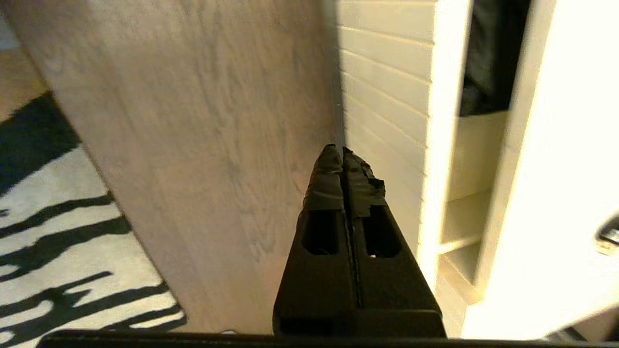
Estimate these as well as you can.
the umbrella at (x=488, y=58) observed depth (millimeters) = 234
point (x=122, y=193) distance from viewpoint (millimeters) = 587
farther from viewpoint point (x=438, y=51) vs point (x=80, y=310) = point (x=80, y=310)
